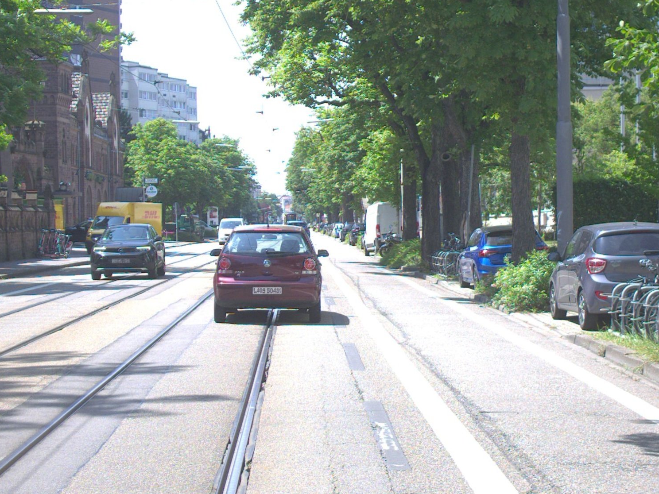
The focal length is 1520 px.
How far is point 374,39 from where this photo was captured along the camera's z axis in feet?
154

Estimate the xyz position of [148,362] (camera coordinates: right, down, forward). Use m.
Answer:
(-1.97, 1.25, 16.44)

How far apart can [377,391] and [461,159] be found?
103 ft

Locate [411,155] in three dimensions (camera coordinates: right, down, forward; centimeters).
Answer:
(327, -363, 6039)

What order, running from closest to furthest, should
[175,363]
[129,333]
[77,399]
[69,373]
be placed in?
[77,399]
[69,373]
[175,363]
[129,333]

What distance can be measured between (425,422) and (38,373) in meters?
5.19

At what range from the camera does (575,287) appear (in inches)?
909

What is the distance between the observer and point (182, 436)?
10.8 metres

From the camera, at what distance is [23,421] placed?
38.5 ft

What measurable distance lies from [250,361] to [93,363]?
1700mm

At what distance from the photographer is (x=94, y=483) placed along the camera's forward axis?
29.3 ft

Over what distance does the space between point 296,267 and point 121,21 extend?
102ft

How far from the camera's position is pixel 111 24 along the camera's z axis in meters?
50.5

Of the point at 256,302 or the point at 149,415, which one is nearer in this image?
the point at 149,415

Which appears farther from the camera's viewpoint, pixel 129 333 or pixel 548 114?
pixel 548 114

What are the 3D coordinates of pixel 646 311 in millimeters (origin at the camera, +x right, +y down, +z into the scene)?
(3579, 727, 17128)

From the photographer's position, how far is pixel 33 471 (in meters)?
9.45

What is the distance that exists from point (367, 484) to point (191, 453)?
154cm

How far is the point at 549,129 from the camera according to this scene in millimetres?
28405

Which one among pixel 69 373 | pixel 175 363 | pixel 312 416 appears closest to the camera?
pixel 312 416

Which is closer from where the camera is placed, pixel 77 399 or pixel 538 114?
pixel 77 399

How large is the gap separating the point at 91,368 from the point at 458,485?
24.7 feet

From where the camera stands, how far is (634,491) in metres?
8.93
